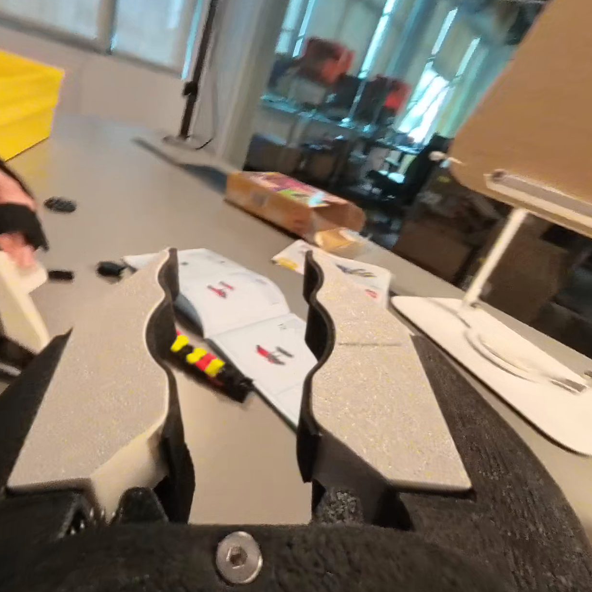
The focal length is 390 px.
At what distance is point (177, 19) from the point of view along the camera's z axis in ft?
9.93

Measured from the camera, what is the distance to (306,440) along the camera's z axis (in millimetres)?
77

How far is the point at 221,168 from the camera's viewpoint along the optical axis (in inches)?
31.48

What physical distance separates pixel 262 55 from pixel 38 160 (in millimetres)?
3501

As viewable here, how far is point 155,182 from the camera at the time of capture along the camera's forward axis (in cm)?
57.1

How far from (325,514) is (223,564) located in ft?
0.05

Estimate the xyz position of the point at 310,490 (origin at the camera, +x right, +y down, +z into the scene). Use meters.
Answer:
(0.004, 0.105, 0.217)

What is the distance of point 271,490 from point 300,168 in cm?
436.5

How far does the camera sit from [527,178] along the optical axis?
40.5 cm

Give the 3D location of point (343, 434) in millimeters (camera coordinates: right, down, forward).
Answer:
(7, 25, 72)

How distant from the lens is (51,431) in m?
0.07

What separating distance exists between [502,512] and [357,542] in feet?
0.08

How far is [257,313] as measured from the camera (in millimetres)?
342

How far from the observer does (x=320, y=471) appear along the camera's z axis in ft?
0.25

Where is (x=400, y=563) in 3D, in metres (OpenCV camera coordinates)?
(0.012, 0.034, 0.053)

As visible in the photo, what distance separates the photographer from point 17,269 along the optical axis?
21.1 centimetres
